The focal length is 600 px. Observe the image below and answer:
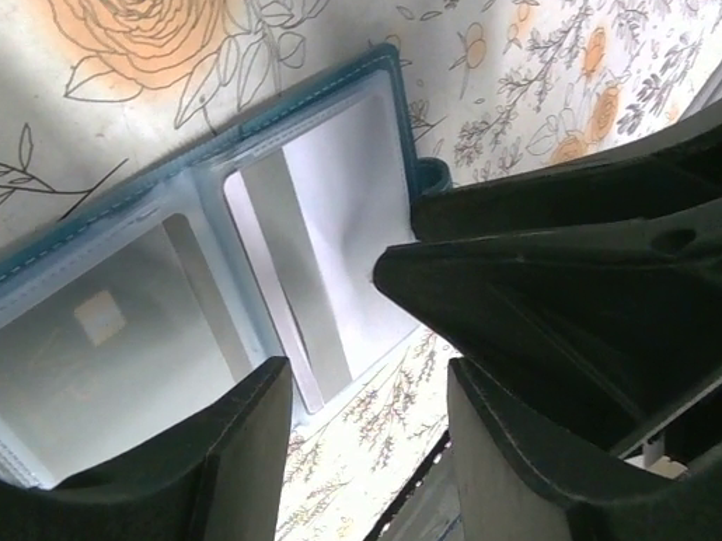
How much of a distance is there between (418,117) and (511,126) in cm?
6.0

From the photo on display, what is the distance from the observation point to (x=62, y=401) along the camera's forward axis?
13.0 centimetres

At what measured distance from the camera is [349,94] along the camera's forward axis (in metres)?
0.165

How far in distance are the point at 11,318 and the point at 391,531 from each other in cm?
22.1

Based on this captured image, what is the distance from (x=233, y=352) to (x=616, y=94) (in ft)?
0.796

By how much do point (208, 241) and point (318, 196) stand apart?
0.034 metres

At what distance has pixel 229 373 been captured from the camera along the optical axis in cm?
16.4

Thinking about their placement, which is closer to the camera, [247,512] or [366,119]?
[247,512]

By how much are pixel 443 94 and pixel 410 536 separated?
0.217 metres

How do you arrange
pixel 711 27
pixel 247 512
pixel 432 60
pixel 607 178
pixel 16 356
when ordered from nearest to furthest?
1. pixel 247 512
2. pixel 16 356
3. pixel 607 178
4. pixel 432 60
5. pixel 711 27

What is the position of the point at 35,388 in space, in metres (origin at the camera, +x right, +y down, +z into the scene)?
(-0.067, 0.024, 0.125)

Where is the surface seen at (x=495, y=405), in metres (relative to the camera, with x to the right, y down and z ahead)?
(0.024, 0.024, 0.105)

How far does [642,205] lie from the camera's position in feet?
0.531

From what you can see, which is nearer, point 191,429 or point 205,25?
point 191,429

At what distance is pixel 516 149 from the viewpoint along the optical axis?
0.251 m

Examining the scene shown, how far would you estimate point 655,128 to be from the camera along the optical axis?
35.7 centimetres

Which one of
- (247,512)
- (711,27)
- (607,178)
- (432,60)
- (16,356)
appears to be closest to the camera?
(247,512)

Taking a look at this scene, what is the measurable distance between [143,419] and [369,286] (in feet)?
0.255

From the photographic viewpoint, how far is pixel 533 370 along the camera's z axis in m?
0.159

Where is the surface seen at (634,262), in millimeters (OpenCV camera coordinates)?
(59, -2, 128)

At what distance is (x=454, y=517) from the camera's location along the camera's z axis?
0.333 metres

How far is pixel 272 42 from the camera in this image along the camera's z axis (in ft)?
0.495

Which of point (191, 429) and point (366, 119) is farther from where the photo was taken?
point (366, 119)
